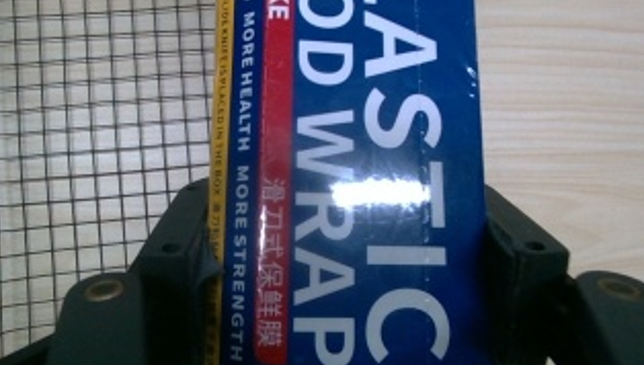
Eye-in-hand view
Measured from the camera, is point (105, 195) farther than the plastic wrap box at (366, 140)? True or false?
true
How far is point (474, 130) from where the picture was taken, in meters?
0.086 meters or so.
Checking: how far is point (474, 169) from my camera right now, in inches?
About 3.3 inches.
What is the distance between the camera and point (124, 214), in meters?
That's 0.239 meters.
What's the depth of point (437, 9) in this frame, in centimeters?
Roughly 8.9 centimeters.
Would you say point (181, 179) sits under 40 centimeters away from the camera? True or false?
true
